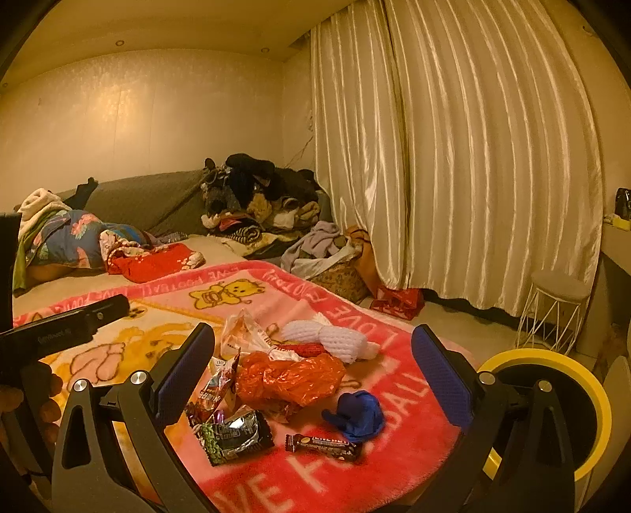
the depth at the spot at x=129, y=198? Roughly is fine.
Approximately 1.7 m
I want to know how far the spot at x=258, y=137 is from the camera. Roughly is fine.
Approximately 2.5 m
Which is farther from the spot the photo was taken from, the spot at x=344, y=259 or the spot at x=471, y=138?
The spot at x=344, y=259
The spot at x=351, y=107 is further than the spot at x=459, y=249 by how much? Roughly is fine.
Approximately 0.3 m
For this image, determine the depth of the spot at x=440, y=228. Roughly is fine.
Approximately 1.3 m
